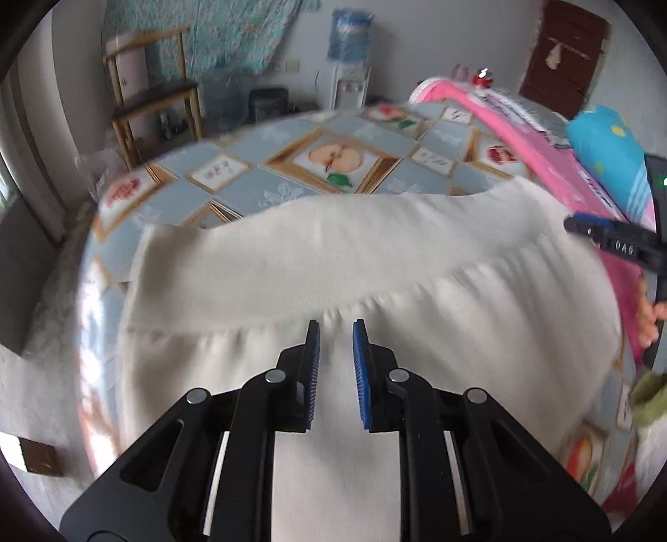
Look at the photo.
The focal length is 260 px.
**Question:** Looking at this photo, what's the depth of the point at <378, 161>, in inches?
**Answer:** 11.9

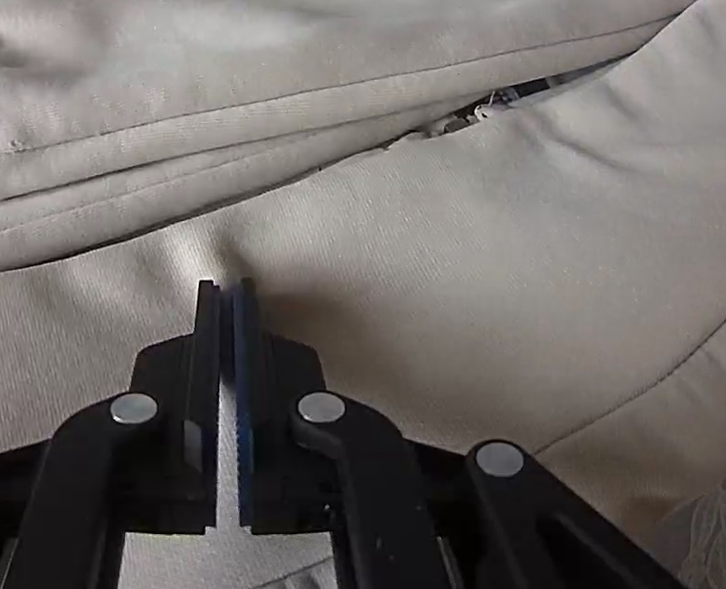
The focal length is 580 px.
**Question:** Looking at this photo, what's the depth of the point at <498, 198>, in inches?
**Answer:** 5.8

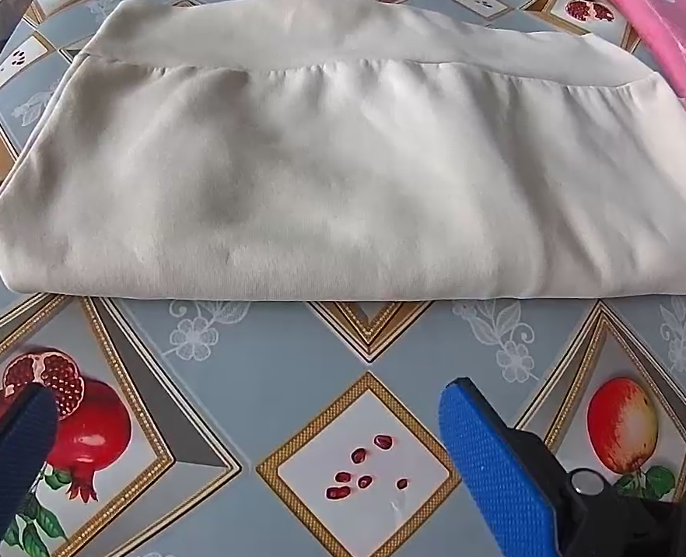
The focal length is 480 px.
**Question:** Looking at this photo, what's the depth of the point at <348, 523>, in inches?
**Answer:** 7.2

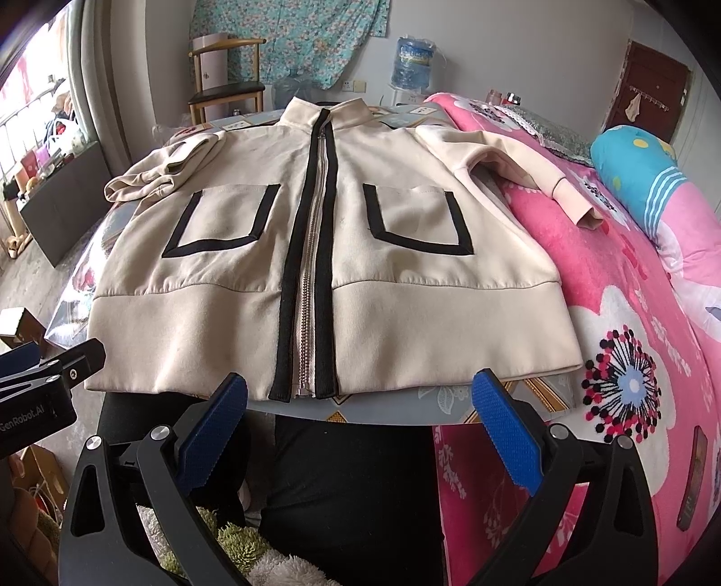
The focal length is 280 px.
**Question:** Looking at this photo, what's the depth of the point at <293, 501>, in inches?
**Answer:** 8.5

